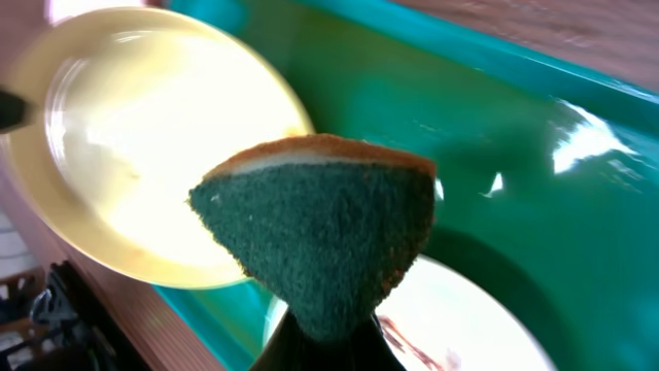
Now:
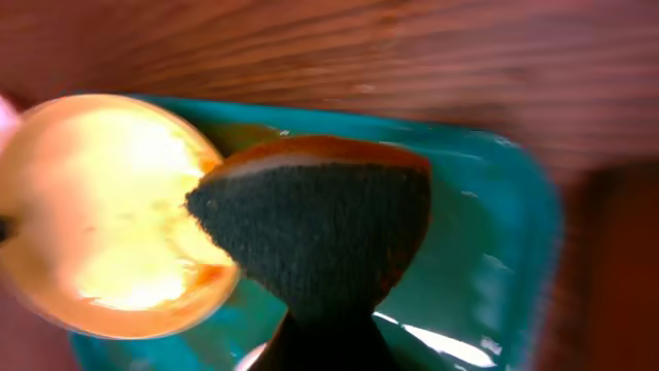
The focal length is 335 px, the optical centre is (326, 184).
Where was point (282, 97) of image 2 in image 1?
[456, 20]
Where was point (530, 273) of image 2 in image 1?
out of view
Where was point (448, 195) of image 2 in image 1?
[635, 192]
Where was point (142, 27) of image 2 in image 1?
out of view
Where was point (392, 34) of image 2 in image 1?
out of view
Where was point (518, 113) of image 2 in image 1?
out of view
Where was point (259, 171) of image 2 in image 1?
on the gripper
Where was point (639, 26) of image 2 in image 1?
out of view
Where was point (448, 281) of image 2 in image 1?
[585, 290]
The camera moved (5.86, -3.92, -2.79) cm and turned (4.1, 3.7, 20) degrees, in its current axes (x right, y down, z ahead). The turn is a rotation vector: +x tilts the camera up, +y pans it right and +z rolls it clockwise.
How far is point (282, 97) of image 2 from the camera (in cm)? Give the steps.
Match in image 1: (456, 20)
Lens distortion: small
Corrected for the turn = (456, 20) rotated by (-4.1, -3.7, -20) degrees = (372, 22)
Parallax in x = 372 - 282 = 90 px
Pixels from centre = 372 - 326 = 46 px
Depth = (focal length * move right - pixels from centre * move ahead) / parallax = (335 * 5.86 - 46 * (-2.79)) / 90 = (1963.1 - (-128.34)) / 90 = 2091.44 / 90 = 23.2 cm
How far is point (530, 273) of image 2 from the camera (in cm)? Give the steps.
Match in image 1: out of view, so can't triangulate
Depth: about 18.0 cm
